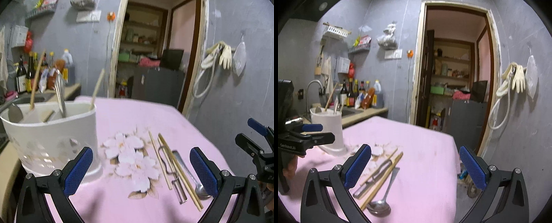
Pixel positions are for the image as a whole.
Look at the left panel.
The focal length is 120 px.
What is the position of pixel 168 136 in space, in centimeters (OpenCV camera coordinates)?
(9.4, 7.4, 32.8)

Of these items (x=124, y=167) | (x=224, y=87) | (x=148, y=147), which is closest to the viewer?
(x=124, y=167)

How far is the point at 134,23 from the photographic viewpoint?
165.1cm

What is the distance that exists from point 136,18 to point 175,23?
0.721 meters

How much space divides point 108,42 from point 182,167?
80.6 cm

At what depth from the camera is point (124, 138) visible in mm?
293

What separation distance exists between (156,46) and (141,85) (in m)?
1.094

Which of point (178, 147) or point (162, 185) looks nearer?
point (162, 185)

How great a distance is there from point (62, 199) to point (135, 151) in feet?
0.740

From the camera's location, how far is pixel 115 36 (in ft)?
2.189

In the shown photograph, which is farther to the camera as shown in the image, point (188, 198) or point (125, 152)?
point (125, 152)

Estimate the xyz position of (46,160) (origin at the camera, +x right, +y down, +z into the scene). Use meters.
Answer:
(-0.136, 0.072, 0.122)

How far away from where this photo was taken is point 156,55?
1930mm

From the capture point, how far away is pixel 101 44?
0.669 metres

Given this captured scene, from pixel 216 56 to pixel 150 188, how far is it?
38.32 inches

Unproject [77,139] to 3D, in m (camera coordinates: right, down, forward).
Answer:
(-0.078, 0.035, 0.132)

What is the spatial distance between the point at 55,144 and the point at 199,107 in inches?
45.67

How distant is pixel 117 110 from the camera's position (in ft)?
1.411

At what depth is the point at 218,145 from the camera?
74.9cm

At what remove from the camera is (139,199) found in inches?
5.86

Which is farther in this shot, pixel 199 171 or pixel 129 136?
pixel 129 136

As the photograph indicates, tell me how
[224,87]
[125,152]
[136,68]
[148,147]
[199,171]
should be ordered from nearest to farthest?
1. [199,171]
2. [125,152]
3. [148,147]
4. [224,87]
5. [136,68]

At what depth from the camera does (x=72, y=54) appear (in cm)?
64.3
